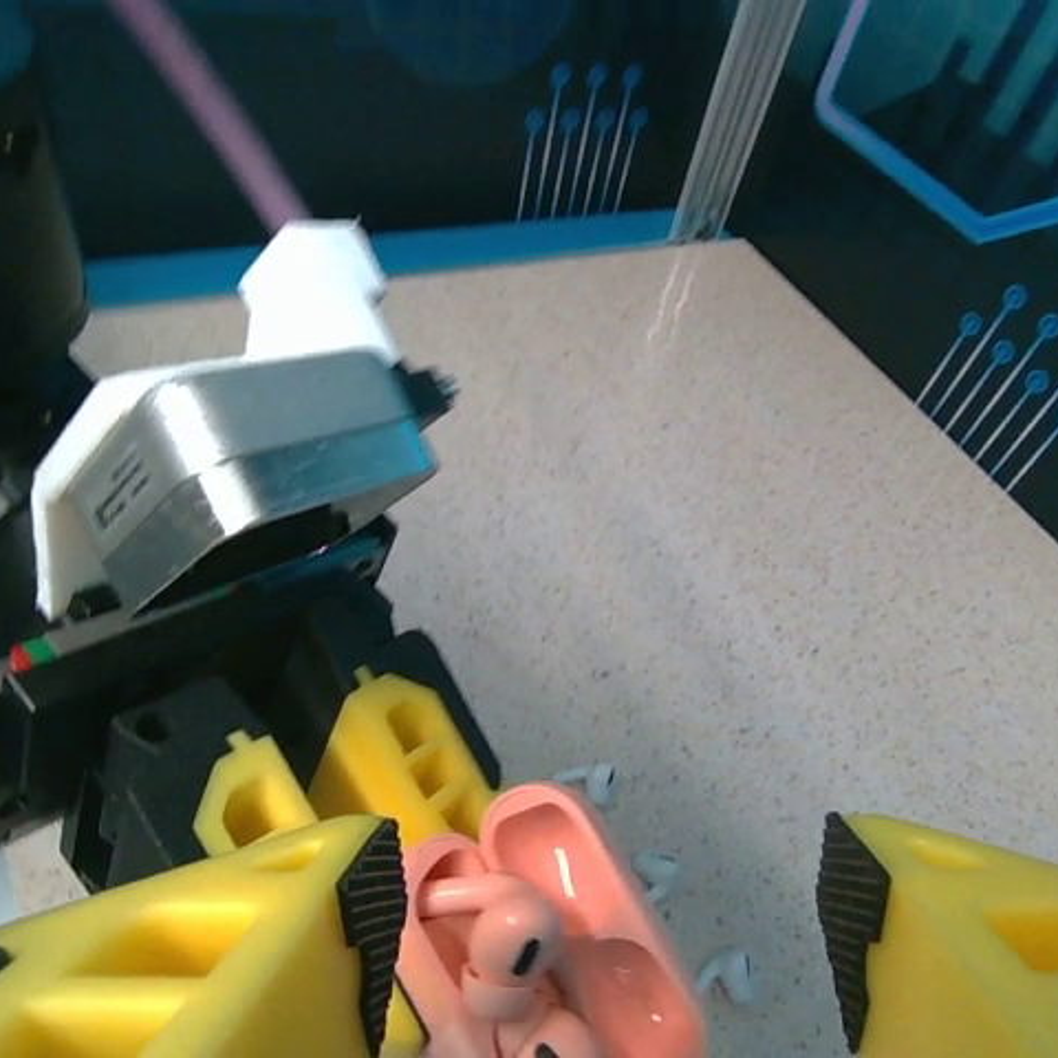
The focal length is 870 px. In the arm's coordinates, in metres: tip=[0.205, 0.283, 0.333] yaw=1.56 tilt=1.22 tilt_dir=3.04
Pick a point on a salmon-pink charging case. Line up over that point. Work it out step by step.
Salmon-pink charging case: at (627, 986)
Where the gripper would land: (512, 1020)
Error right in the picture ≈ 0.021 m
Error up in the picture ≈ 0.007 m
Picture right, in the arm's axes = (cos(yaw), sin(yaw)) = (cos(1.56), sin(1.56)) = (0.011, 1.000)
Picture up, in the arm's axes = (-sin(yaw), cos(yaw)) = (-1.000, 0.011)
Move = error right × picture right + error up × picture up = 0.021 × (0.011, 1.000) + 0.007 × (-1.000, 0.011) = (-0.007, 0.021) m
Goal = tip + move = (0.205, 0.283) + (-0.007, 0.021) = (0.198, 0.304) m
Distance to move = √((-0.007)² + 0.021²) = 0.022 m
Lined up to begin with (within 0.02 m)? 0.022 ≥ 0.02, so no
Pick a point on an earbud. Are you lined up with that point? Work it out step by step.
Earbud: at (598, 781)
Where the gripper would land: (512, 1020)
Error right in the picture ≈ 0.072 m
Error up in the picture ≈ 0.171 m
Picture right, in the arm's axes = (cos(yaw), sin(yaw)) = (cos(1.56), sin(1.56)) = (0.011, 1.000)
Picture up, in the arm's axes = (-sin(yaw), cos(yaw)) = (-1.000, 0.011)
Move = error right × picture right + error up × picture up = 0.072 × (0.011, 1.000) + 0.171 × (-1.000, 0.011) = (-0.170, 0.074) m
Goal = tip + move = (0.205, 0.283) + (-0.170, 0.074) = (0.035, 0.357) m
Distance to move = √((-0.170)² + 0.074²) = 0.185 m
Lined up (within 0.02 m)? 0.185 ≥ 0.02, so no
